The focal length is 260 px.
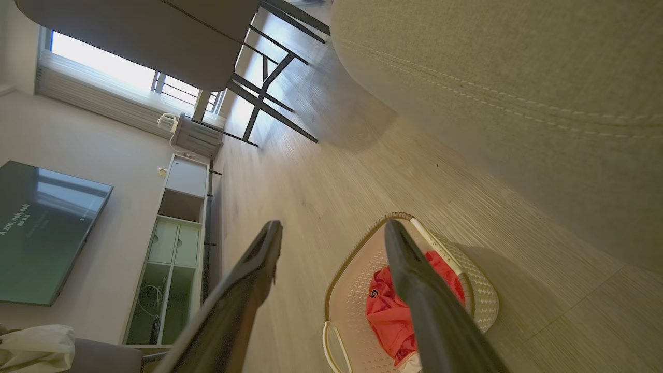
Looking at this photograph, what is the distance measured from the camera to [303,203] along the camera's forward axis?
3.555 ft

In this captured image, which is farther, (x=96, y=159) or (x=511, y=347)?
(x=96, y=159)

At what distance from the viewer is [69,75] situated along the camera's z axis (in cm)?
260.4

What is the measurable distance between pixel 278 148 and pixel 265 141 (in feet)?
1.03

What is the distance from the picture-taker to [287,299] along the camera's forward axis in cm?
99.0

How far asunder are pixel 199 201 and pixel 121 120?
174.1cm

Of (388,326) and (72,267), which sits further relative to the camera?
(72,267)

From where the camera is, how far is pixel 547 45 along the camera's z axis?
0.481 ft

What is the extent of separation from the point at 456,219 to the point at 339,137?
1.913 feet

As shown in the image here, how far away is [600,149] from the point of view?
13.8 cm

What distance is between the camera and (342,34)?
386 millimetres

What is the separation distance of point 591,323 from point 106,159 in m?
3.39

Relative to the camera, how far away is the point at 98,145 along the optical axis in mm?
2573

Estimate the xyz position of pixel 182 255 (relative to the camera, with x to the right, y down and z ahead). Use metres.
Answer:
(-1.020, 0.493, 1.741)

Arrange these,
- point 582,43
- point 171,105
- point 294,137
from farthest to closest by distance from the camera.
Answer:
point 171,105, point 294,137, point 582,43

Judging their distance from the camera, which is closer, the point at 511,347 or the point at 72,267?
the point at 511,347

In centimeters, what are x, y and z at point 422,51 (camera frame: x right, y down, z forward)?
(8.4, -12.2, 23.4)

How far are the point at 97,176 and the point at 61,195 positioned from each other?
409 mm

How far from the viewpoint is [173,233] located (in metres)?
1.83

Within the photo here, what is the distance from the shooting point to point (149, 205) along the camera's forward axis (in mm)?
2308

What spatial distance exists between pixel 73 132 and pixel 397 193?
3453mm

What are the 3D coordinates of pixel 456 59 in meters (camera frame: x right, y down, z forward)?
(0.101, -0.099, 0.203)

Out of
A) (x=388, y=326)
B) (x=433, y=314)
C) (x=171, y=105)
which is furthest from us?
(x=171, y=105)
